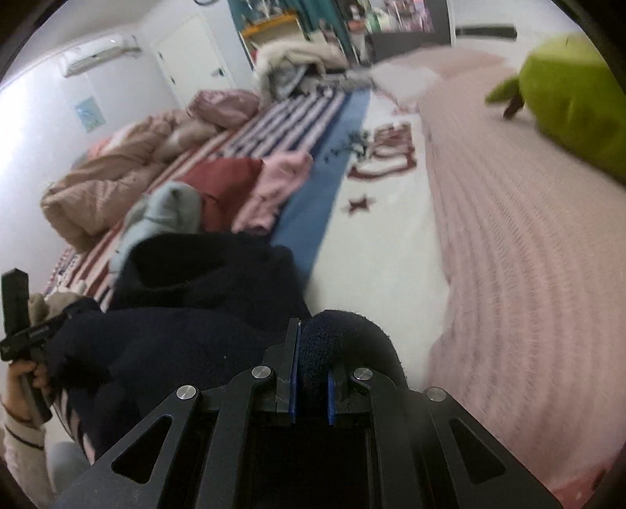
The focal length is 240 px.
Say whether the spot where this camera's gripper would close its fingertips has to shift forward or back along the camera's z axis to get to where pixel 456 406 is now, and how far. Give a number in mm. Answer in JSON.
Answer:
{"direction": "back", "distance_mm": 73}

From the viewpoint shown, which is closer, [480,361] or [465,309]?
[480,361]

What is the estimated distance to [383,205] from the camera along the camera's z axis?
264 mm

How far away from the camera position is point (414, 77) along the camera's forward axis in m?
0.46

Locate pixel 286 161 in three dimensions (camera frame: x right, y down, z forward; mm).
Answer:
(-32, -155, 334)

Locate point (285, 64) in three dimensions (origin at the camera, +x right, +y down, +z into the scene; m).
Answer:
(-0.155, -1.324, 1.168)

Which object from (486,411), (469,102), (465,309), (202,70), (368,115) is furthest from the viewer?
(202,70)

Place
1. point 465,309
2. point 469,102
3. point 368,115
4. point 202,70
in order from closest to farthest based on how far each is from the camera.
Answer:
point 465,309
point 469,102
point 368,115
point 202,70

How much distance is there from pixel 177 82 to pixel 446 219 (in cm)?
377.2

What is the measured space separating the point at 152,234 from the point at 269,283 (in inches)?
6.38

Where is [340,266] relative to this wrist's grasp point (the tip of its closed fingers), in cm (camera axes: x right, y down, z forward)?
(2.9, -3.6, 9.8)

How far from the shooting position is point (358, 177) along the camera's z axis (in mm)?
320

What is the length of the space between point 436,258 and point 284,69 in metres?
1.67

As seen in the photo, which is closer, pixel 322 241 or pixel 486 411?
pixel 486 411

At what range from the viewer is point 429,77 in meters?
0.41

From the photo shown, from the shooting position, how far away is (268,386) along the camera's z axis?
2.86 inches

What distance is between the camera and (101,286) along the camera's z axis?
0.37m

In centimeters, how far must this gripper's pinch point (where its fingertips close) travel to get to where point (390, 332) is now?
7.2

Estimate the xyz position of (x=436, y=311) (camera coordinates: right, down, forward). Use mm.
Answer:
(97, 34, 163)

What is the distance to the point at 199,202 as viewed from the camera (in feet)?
0.89

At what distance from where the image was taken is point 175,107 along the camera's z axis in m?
2.48

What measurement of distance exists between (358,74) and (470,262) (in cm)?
101.4

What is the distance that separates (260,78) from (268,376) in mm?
1750

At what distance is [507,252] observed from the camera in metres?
0.10

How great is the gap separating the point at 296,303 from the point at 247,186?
19.1 centimetres

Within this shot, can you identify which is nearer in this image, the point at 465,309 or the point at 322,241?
the point at 465,309

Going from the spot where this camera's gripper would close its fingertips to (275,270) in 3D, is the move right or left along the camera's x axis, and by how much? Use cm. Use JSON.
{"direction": "left", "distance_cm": 3.1}
